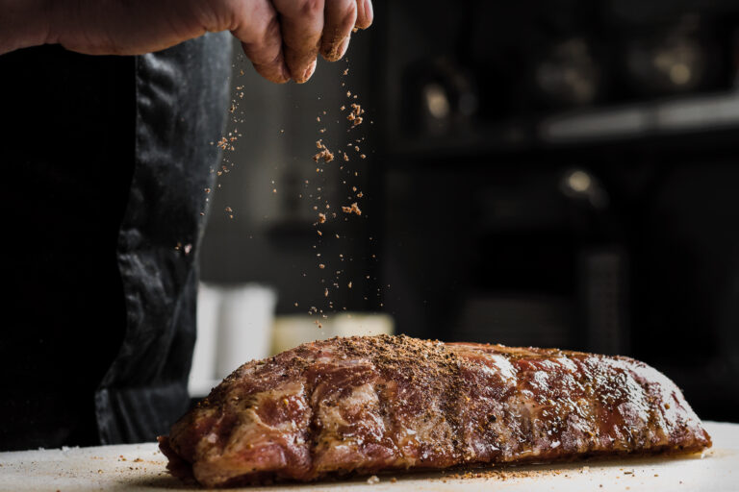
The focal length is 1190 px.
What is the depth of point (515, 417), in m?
0.760
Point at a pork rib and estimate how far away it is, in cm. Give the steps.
Pixel: (425, 412)
Endpoints: (160, 439), (683, 401)
Size in pixels = √((683 − 160)² + (439 − 401)²) = 524 px
True size ≈ 33.0 cm
Distance from the camera = focal length × true size / size in pixels = 1190 × 33.0 / 524 = 74.9 cm
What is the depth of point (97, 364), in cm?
84.7
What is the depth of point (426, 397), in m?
0.748
